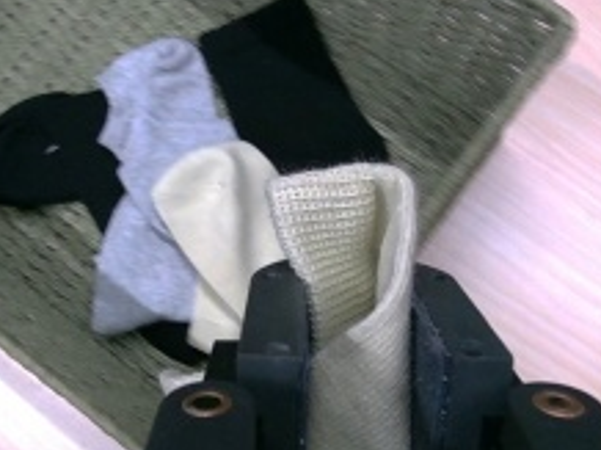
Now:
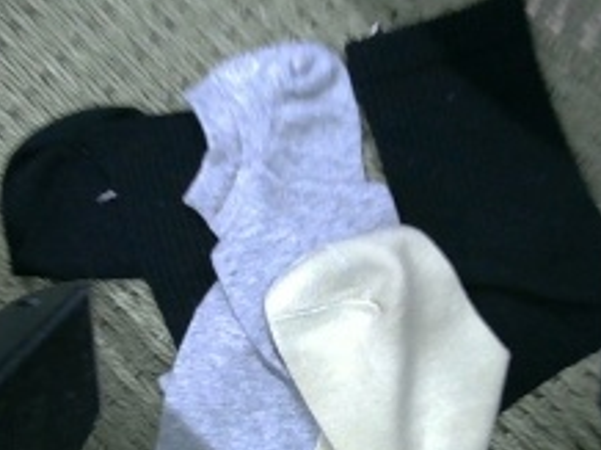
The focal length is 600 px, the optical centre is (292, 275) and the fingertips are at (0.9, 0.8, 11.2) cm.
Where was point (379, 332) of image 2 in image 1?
[222, 200]
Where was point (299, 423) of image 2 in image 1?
[184, 270]
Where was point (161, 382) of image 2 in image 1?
[95, 260]
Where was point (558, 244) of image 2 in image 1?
[340, 142]
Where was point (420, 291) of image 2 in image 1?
[248, 175]
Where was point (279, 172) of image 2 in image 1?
[159, 118]
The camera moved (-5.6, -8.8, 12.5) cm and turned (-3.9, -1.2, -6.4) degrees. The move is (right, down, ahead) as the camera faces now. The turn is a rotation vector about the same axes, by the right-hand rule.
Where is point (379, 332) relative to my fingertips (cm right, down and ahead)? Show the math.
In image 1: (222, 200)
Lens distortion: small
Corrected for the turn = (222, 200) rotated by (3.9, 1.2, 6.4) degrees = (245, 152)
Shift in y = 152 - 332 = -180 px
Pixels from centre = 152 - 275 = -123 px
Depth = (focal length * move down - pixels from centre * move ahead) / shift = (600 * (-8.8) - (-123) * 12.5) / (-180) = (-5280 - (-1537.5)) / (-180) = -3742.5 / (-180) = 20.8 cm
Right of the camera = (x - centre x) * depth / focal length = (379 - 292) * 20.8 / 600 = 3.0 cm
Down from the camera = (y - centre y) * depth / focal length = (332 - 275) * 20.8 / 600 = 2.0 cm
From the fingertips = (right, down, depth) - fingertips = (3.0, 2.0, 20.8) - (0.9, 0.8, 11.2) = (2.1, 1.2, 9.6) cm
Is that point where the fingertips would close? no
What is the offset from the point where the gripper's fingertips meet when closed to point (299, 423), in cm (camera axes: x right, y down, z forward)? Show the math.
In image 1: (184, 270)
Lens distortion: small
Corrected for the turn = (184, 270) rotated by (3.9, 1.2, 6.4) degrees = (200, 218)
Shift in y = 218 - 423 = -205 px
Pixels from centre = 218 - 275 = -57 px
Depth = (focal length * move down - pixels from centre * move ahead) / shift = (600 * (-8.8) - (-57) * 12.5) / (-205) = (-5280 - (-712.5)) / (-205) = -4567.5 / (-205) = 22.3 cm
Right of the camera = (x - centre x) * depth / focal length = (299 - 292) * 22.3 / 600 = 0.3 cm
Down from the camera = (y - centre y) * depth / focal length = (423 - 275) * 22.3 / 600 = 5.5 cm
From the fingertips = (right, down, depth) - fingertips = (0.3, 5.5, 22.3) - (0.9, 0.8, 11.2) = (-0.6, 4.7, 11.1) cm
Is that point where the fingertips would close? no
